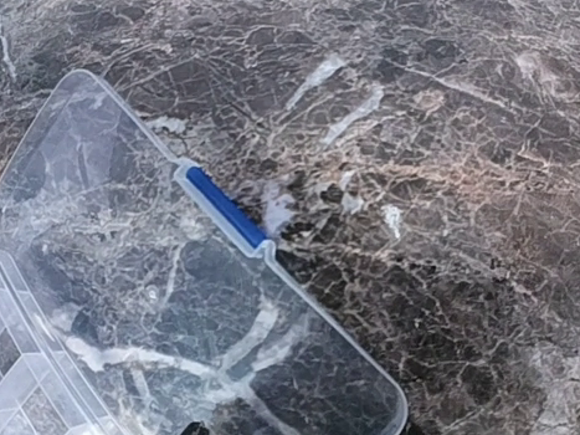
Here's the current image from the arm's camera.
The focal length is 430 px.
Looking at this photo, is the surface at [437, 280] or the surface at [41, 68] farther from where the picture was taken? The surface at [41, 68]
How far does the surface at [384, 377] lie from the point of view of this shot? 9.9 cm
Of the surface at [488, 338] and the surface at [67, 285], which sits deeper in the scene? The surface at [67, 285]
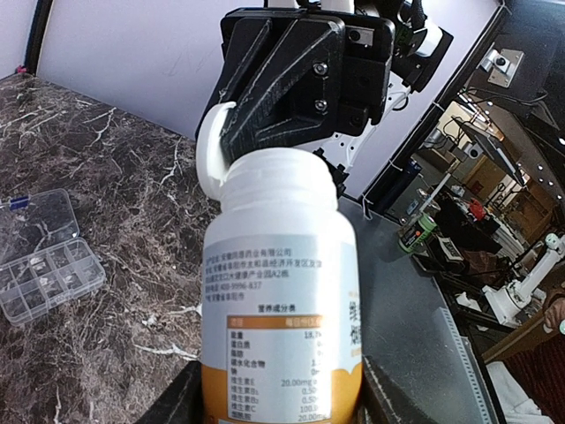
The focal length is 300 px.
Looking at this photo, is the surface at [335, 30] or the surface at [58, 42] farther from where the picture was taken? The surface at [58, 42]
How far does the surface at [36, 68] lie from the point of view of this shot? 57.8 cm
Of the surface at [395, 343] and the surface at [199, 79], which sits deeper in the scene? The surface at [199, 79]
